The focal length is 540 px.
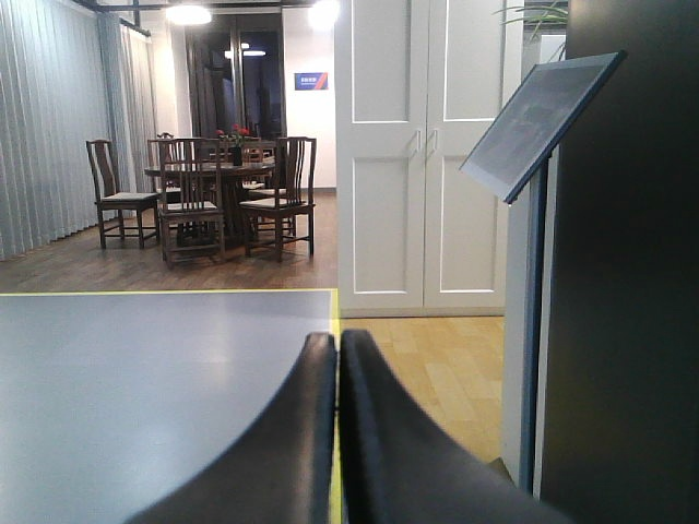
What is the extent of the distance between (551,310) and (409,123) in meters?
1.592

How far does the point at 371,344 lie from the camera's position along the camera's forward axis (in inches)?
4.22

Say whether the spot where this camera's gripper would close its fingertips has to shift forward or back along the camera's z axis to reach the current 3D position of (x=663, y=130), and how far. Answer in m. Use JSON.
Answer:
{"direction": "forward", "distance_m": 0.623}

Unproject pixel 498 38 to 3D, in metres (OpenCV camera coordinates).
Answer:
(0.754, -0.948, 2.475)

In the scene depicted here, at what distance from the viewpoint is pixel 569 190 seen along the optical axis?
103.0cm

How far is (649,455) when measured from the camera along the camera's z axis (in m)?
0.794

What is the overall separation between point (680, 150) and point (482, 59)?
195.5 cm

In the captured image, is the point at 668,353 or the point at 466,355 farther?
the point at 466,355

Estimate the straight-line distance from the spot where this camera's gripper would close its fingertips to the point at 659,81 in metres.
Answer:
0.825

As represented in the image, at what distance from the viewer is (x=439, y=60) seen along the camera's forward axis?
2492mm

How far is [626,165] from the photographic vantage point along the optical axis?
0.834 metres

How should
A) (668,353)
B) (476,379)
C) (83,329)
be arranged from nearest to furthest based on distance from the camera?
1. (668,353)
2. (476,379)
3. (83,329)

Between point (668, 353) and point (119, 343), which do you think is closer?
point (668, 353)

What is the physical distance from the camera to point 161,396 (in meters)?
2.061

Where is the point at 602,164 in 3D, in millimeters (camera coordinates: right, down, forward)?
(451, -134, 906)

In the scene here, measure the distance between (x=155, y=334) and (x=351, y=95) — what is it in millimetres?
1543

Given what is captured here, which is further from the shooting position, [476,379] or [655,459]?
[476,379]

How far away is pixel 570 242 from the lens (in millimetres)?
1039

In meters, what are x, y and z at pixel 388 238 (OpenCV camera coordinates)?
(0.270, -0.025, 2.724)

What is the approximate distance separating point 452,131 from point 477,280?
0.773 metres

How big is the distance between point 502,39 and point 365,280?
132.2cm

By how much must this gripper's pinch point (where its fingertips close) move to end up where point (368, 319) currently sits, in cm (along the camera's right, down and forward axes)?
(17.4, 36.8, 267.8)

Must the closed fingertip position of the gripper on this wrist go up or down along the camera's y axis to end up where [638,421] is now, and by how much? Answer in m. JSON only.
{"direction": "down", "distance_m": 0.241}

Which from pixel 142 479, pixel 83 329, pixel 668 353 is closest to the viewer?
pixel 668 353

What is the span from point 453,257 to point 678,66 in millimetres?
2054

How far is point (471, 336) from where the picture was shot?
2.541 m

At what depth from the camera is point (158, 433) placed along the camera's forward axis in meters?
1.805
